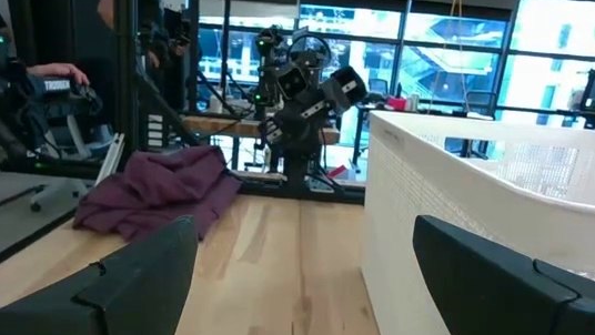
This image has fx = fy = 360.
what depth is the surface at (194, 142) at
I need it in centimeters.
About 77.4 cm.

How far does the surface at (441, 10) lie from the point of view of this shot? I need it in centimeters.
Roughly 443.9 cm from the viewpoint.

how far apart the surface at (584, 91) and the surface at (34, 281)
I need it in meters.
About 5.444 m, straight-line.

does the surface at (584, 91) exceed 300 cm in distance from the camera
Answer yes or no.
Yes

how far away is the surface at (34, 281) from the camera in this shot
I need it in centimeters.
40.2 cm or so.

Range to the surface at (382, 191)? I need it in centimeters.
37.8 cm or so.

